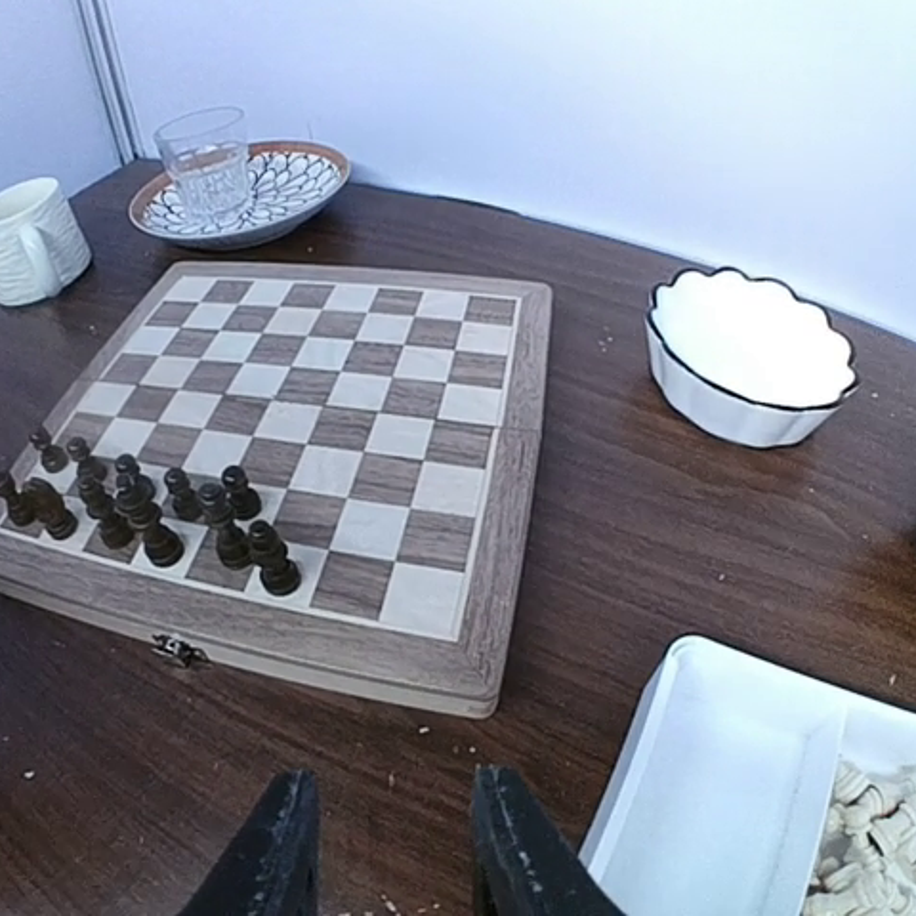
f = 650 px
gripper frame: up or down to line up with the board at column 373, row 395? Down
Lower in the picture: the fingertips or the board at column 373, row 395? The fingertips
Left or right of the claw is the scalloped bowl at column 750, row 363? Right
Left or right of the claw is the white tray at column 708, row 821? Right
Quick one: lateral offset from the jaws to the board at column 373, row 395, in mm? 9 mm left
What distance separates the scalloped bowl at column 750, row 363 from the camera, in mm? 377 mm
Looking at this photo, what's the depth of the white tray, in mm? 207 mm
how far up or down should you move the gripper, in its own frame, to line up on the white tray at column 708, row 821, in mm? 131 mm down
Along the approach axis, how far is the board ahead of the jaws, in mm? 273 mm
